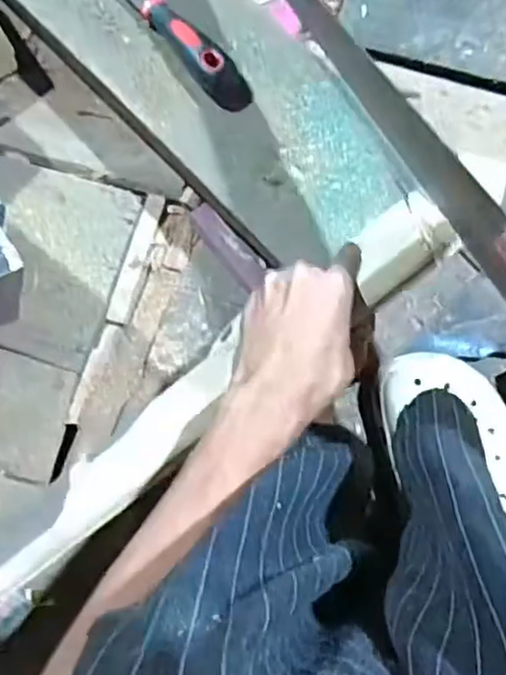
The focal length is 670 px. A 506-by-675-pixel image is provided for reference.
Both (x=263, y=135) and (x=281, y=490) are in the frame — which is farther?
(x=263, y=135)

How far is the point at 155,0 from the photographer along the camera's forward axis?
1.929 feet

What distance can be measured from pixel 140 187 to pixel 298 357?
341 millimetres

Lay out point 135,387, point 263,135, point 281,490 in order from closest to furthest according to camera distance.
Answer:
point 281,490
point 263,135
point 135,387

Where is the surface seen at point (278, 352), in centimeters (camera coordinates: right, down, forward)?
(1.5, 0.9, 39.8)

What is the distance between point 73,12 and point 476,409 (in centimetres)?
48.6

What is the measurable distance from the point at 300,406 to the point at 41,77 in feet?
1.609

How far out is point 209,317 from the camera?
2.056 ft

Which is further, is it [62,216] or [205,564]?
[62,216]

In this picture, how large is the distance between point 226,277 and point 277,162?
0.399 feet

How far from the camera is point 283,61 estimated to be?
1.880 ft

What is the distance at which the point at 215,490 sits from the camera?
0.348 meters

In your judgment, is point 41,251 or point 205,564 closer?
point 205,564

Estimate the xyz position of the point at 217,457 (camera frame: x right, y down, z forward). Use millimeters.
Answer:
(-19, 64, 361)

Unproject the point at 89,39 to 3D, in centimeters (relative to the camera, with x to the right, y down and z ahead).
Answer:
(-14.0, -25.7, 59.7)

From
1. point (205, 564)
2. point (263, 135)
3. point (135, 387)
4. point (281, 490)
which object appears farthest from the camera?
point (135, 387)

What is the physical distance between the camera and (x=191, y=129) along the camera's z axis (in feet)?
1.877

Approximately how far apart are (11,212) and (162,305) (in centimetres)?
17.2

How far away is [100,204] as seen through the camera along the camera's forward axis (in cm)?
66.2

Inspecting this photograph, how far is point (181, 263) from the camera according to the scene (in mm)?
655

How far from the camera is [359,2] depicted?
0.692m

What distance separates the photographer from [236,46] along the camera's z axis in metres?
0.577

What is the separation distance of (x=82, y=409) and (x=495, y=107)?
1.585ft
